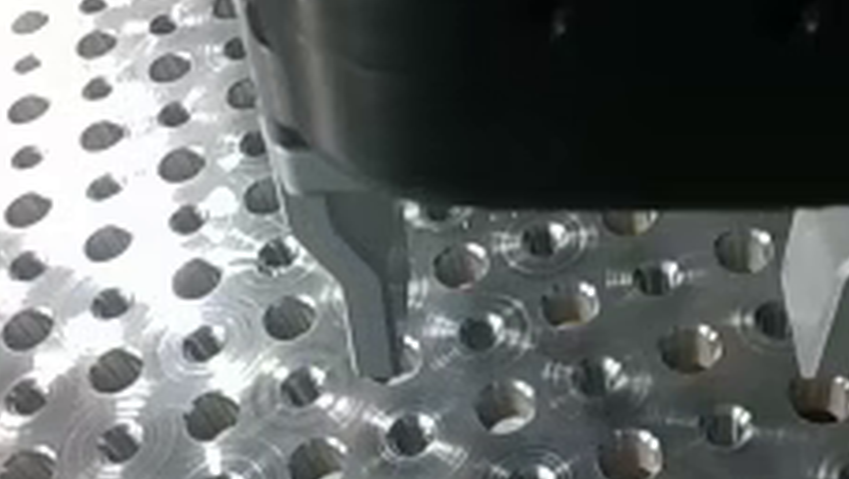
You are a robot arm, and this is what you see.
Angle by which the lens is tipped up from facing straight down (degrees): 42°
